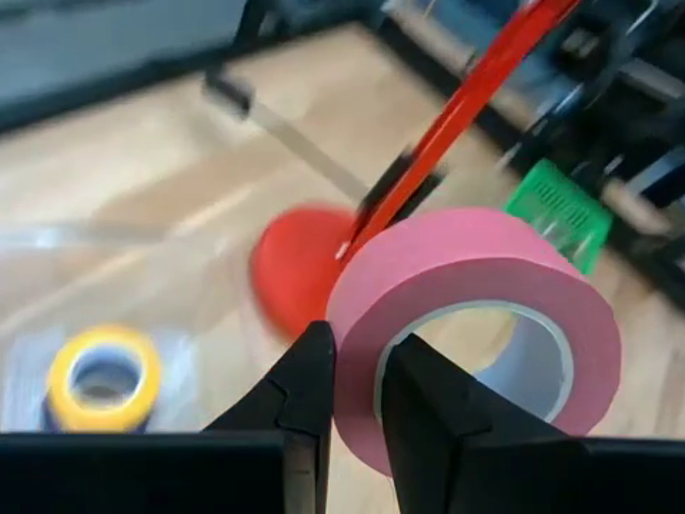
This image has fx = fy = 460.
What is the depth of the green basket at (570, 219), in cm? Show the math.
Physical span ≈ 11.9 cm
Edges: (523, 182), (602, 245)
Span in pixels = √((602 − 523)² + (245 − 182)²) = 101 px
Depth = focal length × physical span / span in pixels = 460 × 11.9 / 101 = 54.2 cm
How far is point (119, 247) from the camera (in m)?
0.381
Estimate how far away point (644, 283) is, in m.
0.637
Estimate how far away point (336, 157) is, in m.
0.542
